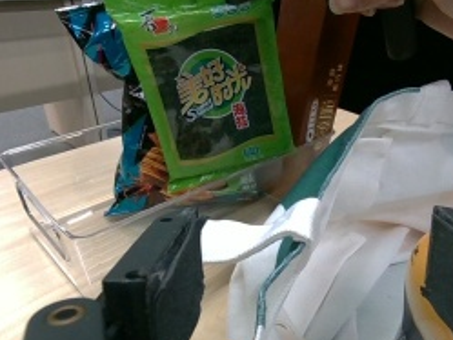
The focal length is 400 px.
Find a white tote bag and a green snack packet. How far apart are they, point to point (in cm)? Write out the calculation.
White tote bag: pixel (317, 282), depth: about 30.3 cm
Green snack packet: pixel (199, 40), depth: about 27.9 cm
Difference in the image plane: about 19.6 cm
Depth difference = 30.3 - 27.9 = 2.4 cm
Straight-line distance = sqrt(difference in the image plane^2 + depth difference^2) = sqrt(19.6^2 + 2.4^2) = 19.7 cm
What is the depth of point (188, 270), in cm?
8.8
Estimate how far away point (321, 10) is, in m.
0.312
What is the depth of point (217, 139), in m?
0.316
